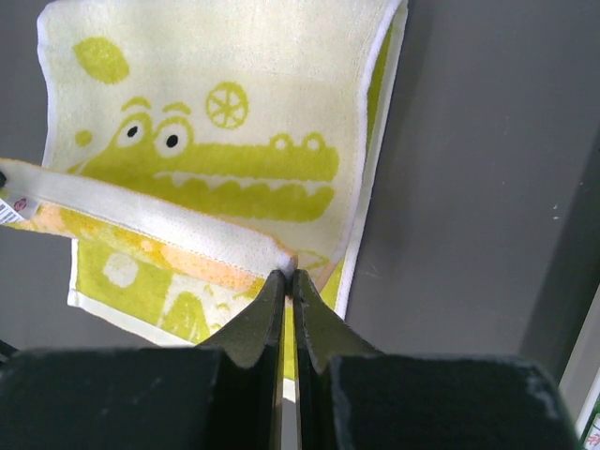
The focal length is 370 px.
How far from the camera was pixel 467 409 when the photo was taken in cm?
3.1

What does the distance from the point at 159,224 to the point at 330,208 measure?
9.3cm

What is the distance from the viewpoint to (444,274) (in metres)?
0.200

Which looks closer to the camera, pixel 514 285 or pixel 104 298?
pixel 514 285

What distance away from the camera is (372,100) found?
202 mm

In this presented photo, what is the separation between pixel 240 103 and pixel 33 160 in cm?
22.1

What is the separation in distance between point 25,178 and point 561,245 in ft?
0.980

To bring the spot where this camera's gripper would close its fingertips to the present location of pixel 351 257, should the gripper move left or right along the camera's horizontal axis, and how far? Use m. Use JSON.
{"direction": "right", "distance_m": 0.034}

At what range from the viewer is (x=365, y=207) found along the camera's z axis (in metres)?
0.212

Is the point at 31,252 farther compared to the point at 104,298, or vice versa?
the point at 31,252

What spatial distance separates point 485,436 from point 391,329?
0.195 metres

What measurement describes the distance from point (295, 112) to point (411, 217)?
90 mm

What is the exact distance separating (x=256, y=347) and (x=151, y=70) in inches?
9.36

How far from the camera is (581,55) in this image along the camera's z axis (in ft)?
0.543

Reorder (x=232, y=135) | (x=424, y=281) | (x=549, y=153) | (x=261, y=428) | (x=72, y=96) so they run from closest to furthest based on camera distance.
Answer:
(x=261, y=428) < (x=549, y=153) < (x=424, y=281) < (x=232, y=135) < (x=72, y=96)

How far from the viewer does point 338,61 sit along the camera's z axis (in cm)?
20.0

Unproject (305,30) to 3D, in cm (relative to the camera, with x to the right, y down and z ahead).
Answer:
(0.3, -11.1, 20.5)

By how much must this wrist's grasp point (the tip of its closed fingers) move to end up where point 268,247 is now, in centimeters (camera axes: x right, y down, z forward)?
(-0.9, -1.2, 0.1)

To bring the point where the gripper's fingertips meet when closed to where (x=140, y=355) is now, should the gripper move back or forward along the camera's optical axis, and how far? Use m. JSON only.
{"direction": "back", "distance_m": 0.116}

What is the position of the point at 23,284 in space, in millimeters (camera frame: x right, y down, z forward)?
(-266, 54, 350)

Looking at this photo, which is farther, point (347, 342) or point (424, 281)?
point (424, 281)

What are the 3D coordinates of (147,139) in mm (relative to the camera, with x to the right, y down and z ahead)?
(-106, -62, 254)

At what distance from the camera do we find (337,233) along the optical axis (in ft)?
0.691

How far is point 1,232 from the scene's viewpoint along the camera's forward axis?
35.4 centimetres

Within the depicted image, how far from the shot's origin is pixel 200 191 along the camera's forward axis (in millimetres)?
239

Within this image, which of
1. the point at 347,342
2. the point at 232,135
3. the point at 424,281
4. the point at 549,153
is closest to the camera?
the point at 347,342

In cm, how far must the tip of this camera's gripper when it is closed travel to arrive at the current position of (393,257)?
8.4
